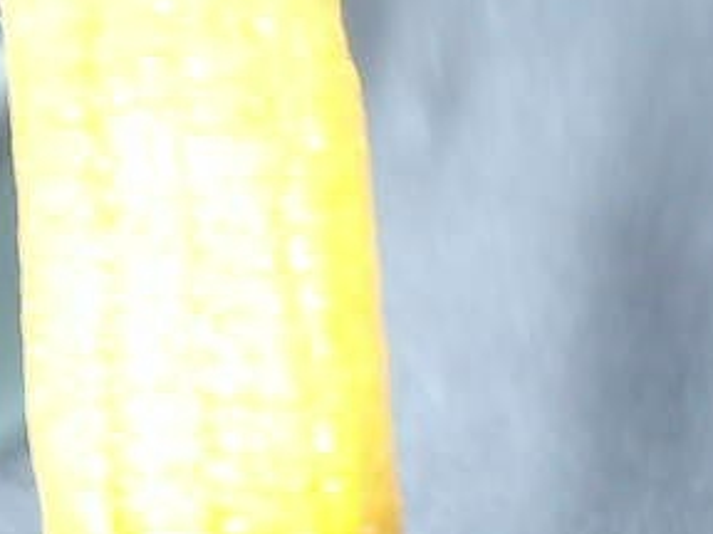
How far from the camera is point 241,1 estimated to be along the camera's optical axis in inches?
4.15

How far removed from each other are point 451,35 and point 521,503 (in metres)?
0.175

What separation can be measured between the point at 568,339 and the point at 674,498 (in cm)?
5.9

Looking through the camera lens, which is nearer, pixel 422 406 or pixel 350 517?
pixel 350 517

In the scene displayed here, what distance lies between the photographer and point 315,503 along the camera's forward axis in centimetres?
9.7

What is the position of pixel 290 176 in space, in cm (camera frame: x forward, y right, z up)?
(10.3, -0.6, 0.8)

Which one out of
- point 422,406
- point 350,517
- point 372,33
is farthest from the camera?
point 372,33

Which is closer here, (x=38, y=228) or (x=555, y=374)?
(x=38, y=228)

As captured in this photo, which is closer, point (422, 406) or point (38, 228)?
point (38, 228)

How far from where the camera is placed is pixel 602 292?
1.224 feet

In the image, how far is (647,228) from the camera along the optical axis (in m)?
0.383

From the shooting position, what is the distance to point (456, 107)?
0.407 m

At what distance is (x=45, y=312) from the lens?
10.1 cm

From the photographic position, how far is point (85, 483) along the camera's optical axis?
0.318 ft

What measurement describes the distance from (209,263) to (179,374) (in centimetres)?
1.0

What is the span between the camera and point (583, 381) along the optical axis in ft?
1.178

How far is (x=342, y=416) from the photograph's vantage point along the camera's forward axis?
3.91 inches

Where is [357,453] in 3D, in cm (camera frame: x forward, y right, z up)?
(10.0, 0.0, -1.7)

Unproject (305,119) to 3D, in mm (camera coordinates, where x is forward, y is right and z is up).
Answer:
(104, -5, 13)

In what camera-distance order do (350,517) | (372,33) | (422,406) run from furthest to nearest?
(372,33) > (422,406) > (350,517)

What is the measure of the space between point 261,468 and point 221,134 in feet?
0.100

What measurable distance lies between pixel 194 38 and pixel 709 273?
301 millimetres
